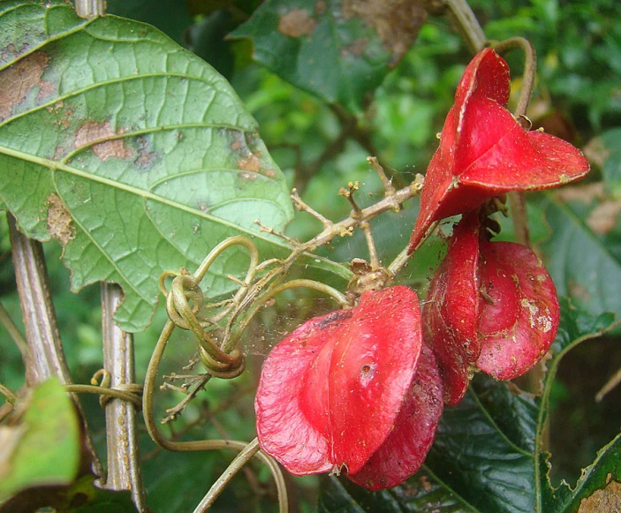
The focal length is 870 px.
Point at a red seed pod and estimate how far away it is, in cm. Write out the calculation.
Location: (489, 149)
Endpoints: (410, 250), (509, 75)
Size in the image = √((509 - 410)² + (250 - 75)²) = 201 px
Actual size ≈ 4.7 cm
Distance = focal length · actual size / size in the image = 870 · 4.7 / 201 = 20.3 cm
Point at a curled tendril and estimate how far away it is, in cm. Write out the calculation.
Location: (109, 390)
Endpoints: (64, 385), (140, 395)
Size in the image = √((140 - 64)² + (395 - 385)²) = 77 px
Actual size ≈ 2.1 cm
Distance = focal length · actual size / size in the image = 870 · 2.1 / 77 = 23.7 cm
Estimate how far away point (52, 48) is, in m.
0.25
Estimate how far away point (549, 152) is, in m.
0.21
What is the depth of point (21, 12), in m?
0.24
